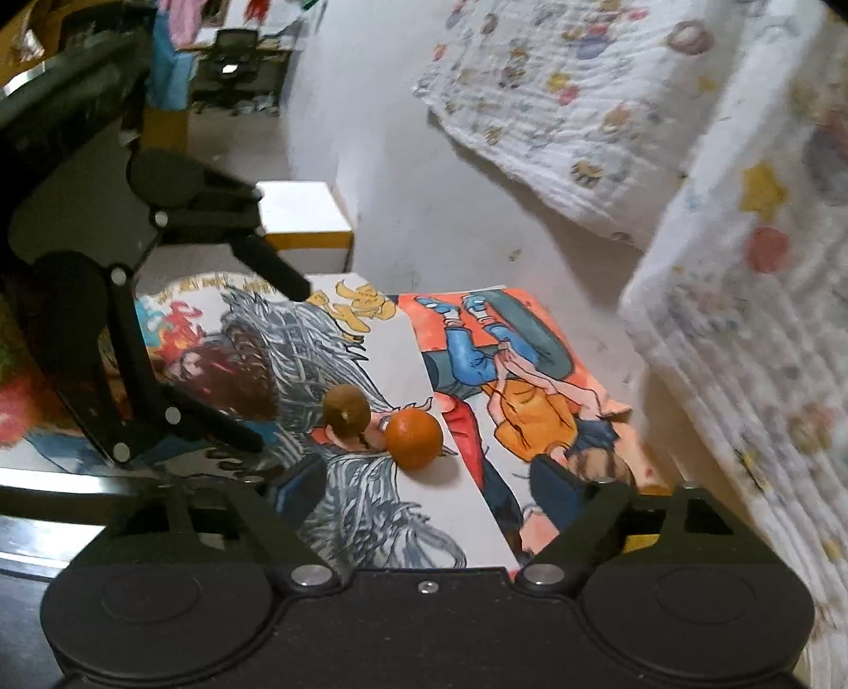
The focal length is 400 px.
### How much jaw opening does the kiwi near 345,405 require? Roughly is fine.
~3 centimetres

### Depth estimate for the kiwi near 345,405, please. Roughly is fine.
~22 centimetres

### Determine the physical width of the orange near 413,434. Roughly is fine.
~3 centimetres

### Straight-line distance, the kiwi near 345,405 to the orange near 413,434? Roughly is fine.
~4 centimetres

